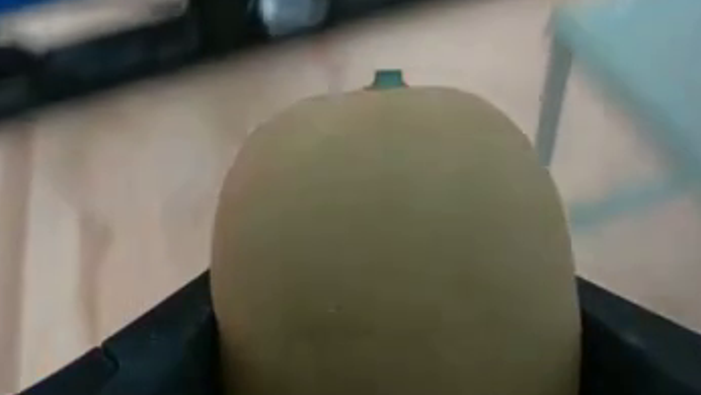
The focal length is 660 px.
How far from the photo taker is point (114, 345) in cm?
7.5

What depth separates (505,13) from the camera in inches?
22.46

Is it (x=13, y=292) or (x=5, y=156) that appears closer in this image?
(x=13, y=292)

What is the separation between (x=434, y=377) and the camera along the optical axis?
8.7 cm

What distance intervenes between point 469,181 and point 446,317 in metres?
0.018

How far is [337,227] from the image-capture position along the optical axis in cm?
9.0

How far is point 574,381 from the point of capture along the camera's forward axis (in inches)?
3.39

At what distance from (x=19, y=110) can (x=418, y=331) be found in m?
0.546

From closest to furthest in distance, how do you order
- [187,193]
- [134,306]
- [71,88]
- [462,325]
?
[462,325] < [134,306] < [187,193] < [71,88]

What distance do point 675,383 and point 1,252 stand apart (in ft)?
1.524

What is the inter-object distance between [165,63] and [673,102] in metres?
0.413

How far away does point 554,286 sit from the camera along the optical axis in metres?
0.090

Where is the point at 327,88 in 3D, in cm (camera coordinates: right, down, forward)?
(-1.9, -8.7, 52.4)

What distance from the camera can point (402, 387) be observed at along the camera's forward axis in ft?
0.285

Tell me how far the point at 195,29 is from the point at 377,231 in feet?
1.611

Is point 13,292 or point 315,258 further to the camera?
point 13,292

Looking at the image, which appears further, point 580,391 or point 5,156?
point 5,156

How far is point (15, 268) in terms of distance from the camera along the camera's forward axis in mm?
432

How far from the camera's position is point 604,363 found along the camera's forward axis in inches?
3.24

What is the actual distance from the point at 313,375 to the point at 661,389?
4.2 cm

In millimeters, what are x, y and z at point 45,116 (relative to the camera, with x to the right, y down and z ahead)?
(-257, -68, 542)

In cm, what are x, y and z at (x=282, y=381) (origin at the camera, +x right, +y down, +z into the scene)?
(-0.9, 2.5, 9.0)

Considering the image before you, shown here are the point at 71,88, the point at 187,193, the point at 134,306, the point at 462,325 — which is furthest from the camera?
the point at 71,88
